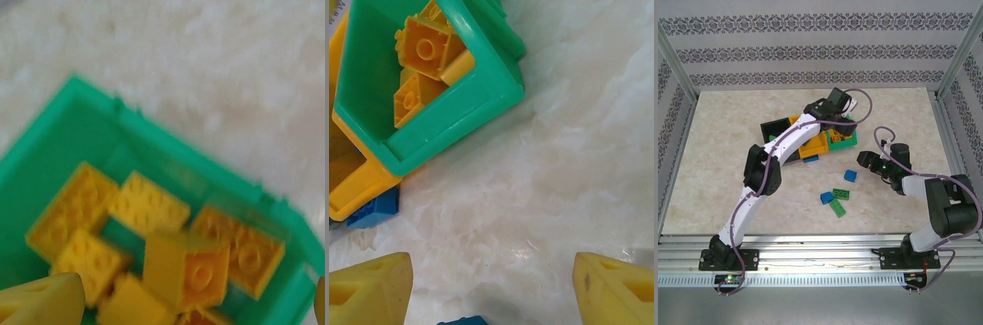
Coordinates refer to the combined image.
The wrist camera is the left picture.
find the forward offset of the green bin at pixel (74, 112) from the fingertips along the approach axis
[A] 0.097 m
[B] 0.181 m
A
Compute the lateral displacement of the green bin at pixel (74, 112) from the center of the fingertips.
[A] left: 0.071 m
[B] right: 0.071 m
A
